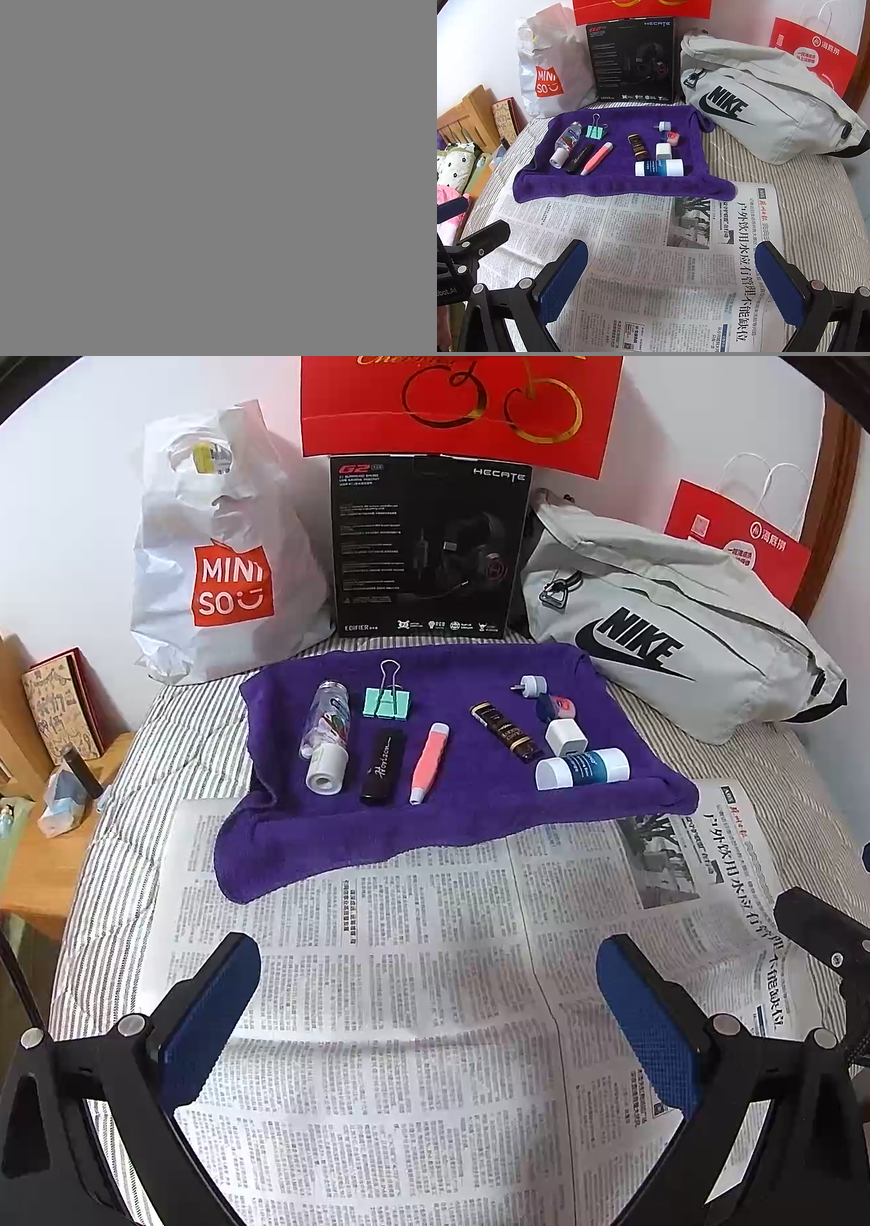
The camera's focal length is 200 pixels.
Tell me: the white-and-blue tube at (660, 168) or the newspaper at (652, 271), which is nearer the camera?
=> Of the white-and-blue tube at (660, 168) and the newspaper at (652, 271), nearest the camera position is the newspaper.
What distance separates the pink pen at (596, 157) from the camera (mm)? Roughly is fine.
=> The depth of the pink pen at (596, 157) is 360 mm.
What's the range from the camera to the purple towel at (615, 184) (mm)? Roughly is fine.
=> The purple towel at (615, 184) appears at a camera distance of 303 mm.
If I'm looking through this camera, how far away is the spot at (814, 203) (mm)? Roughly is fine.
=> The spot at (814, 203) has a depth from the camera of 278 mm.
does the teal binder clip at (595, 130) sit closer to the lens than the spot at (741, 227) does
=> No
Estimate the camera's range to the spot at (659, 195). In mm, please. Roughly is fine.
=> Along the camera's viewing axis, the spot at (659, 195) is 315 mm out.
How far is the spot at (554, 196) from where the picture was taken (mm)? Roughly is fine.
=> The spot at (554, 196) sits 328 mm from the camera.
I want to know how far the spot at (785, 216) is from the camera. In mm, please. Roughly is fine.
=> From where the picture was taken, the spot at (785, 216) is about 270 mm away.
